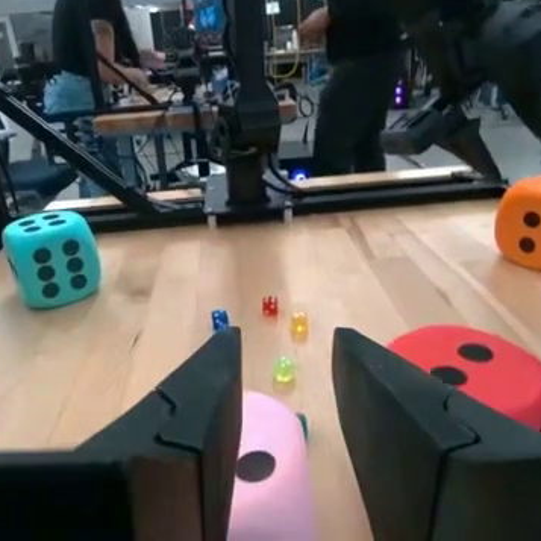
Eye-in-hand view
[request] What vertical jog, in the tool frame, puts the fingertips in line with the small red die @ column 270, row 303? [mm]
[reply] down by 140 mm
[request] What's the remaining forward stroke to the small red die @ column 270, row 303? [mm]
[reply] 324 mm
